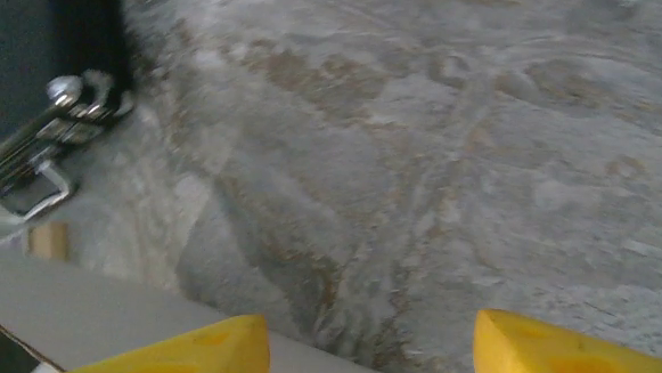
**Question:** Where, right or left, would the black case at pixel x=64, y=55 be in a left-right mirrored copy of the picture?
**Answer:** Right.

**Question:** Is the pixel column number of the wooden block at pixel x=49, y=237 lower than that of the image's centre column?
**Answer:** Yes.

